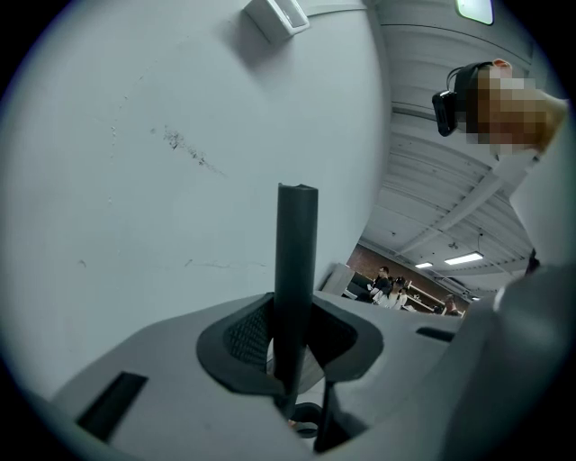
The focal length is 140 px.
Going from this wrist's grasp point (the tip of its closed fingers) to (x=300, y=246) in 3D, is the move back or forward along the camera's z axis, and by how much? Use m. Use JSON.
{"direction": "back", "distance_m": 0.036}

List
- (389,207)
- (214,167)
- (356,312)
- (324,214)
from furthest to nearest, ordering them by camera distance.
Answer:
(389,207) > (324,214) > (214,167) > (356,312)

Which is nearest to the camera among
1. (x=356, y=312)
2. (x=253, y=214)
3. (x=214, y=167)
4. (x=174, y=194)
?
(x=356, y=312)

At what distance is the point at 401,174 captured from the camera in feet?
5.559

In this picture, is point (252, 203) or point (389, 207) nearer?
point (252, 203)

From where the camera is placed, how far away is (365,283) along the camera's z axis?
3016 mm

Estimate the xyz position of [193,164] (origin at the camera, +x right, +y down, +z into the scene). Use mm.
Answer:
(-125, -85, 148)

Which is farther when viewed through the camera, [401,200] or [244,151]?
[401,200]

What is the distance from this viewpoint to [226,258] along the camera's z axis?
0.827ft

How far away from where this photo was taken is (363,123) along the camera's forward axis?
48.4cm

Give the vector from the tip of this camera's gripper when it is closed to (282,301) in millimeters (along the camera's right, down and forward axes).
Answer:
(-12, -6, -28)

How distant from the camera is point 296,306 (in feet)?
0.265

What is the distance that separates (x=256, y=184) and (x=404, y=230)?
4.326 metres

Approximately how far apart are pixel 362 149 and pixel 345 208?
0.324 m

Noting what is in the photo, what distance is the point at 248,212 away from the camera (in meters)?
0.252

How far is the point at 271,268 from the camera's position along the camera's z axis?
38.9 centimetres

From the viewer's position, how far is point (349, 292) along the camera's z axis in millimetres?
3012

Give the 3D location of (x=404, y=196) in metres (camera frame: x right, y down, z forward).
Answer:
(2.200, -0.612, 2.089)

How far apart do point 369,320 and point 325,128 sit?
1.352ft

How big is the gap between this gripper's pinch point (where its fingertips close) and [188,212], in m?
0.179

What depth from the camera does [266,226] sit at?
11.97 inches

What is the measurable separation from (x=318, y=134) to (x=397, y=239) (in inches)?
199.07

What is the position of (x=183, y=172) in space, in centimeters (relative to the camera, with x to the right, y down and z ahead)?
(-13.6, -7.3, 14.2)

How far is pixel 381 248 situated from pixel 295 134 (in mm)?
6254

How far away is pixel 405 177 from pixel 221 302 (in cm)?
266.3

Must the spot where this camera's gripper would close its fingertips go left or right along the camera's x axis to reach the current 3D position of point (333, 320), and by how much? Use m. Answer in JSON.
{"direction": "right", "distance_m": 0.019}

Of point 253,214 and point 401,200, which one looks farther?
point 401,200
